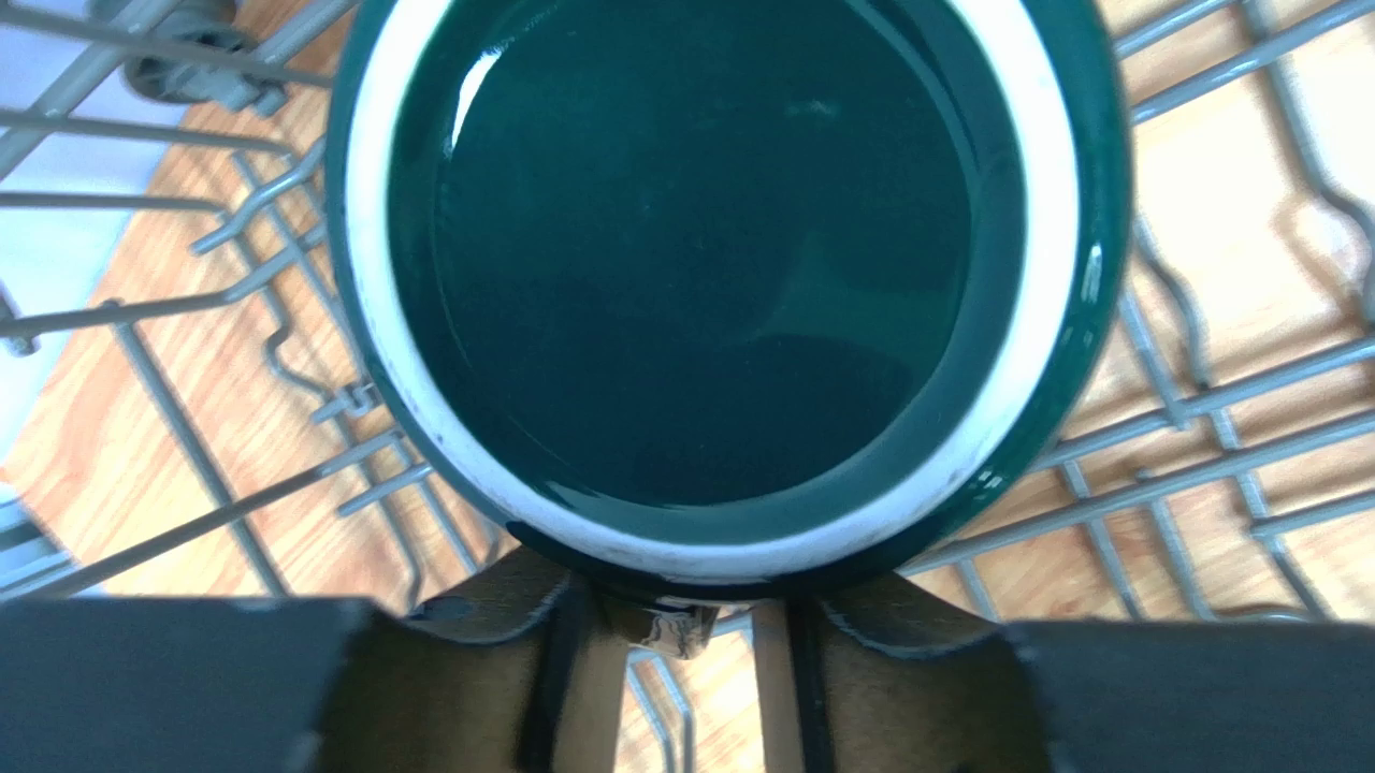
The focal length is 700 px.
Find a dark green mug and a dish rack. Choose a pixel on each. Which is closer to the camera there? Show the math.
Dark green mug: at (727, 223), depth ≈ 9.0 cm
Dish rack: at (202, 62), depth ≈ 15.0 cm
Compare the depths: 9.0 < 15.0
Closer to the camera: dark green mug
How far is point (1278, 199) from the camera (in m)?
0.13
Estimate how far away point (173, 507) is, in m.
0.24
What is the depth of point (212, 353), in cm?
21.8
